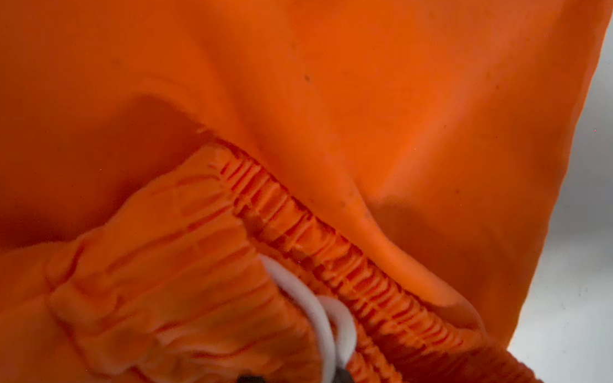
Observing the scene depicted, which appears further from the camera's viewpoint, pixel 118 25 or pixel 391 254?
pixel 391 254

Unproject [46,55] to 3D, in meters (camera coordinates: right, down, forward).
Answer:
(-0.061, -0.030, 0.085)

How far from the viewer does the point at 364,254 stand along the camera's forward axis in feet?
0.399

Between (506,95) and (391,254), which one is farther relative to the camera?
(506,95)

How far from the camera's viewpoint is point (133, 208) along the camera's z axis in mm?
84

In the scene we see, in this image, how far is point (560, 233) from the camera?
0.793 ft

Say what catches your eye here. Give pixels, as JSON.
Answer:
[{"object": "white drawstring", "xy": [328, 327]}]

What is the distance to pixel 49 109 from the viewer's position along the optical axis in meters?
0.087

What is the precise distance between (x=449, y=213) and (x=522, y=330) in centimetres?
12.7

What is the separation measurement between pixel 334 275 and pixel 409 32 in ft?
0.277

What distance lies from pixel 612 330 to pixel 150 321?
1.195ft

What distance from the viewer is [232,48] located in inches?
3.87

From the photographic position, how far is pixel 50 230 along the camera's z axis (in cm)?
9.2

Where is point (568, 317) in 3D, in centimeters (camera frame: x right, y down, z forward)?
(18.2, 8.1, 26.3)

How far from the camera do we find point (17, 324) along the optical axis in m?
0.076

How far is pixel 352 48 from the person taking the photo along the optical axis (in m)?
0.123

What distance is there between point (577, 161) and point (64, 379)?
0.284 m

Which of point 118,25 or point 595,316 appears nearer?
point 118,25
